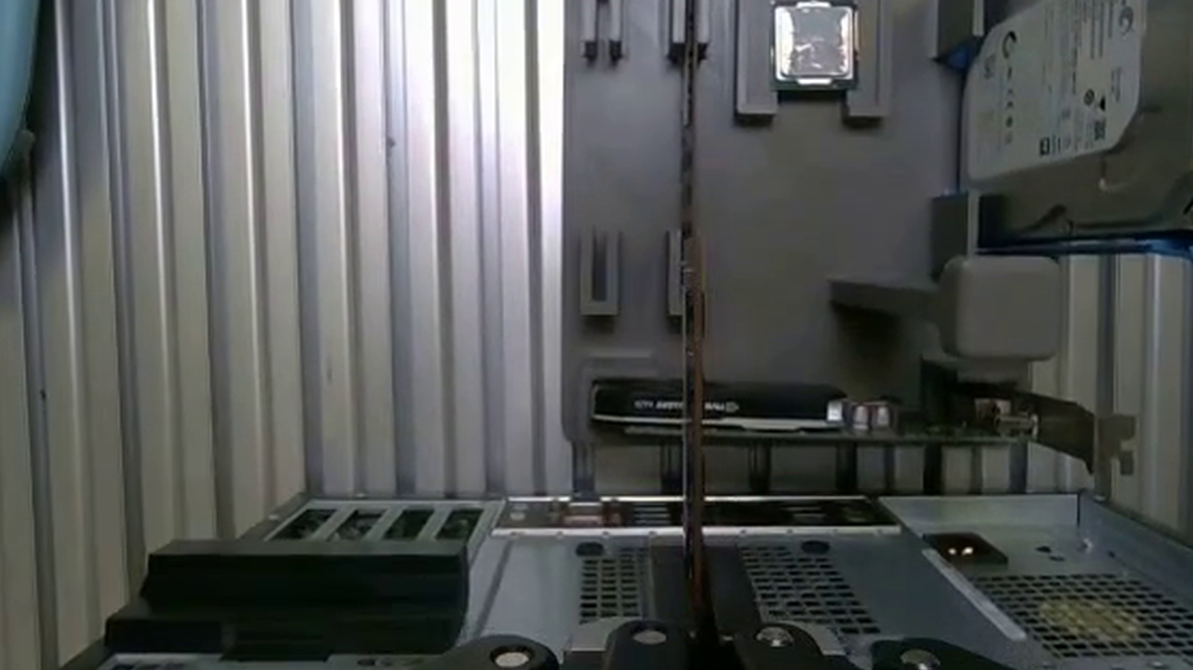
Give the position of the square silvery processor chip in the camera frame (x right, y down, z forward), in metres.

(0.075, -0.112, 0.348)

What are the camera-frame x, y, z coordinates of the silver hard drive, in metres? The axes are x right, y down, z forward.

(0.146, -0.078, 0.273)

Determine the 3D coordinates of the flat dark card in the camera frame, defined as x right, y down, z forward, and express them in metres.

(0.052, 0.033, 0.297)

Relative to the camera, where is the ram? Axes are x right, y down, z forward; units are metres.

(0.024, -0.065, 0.352)

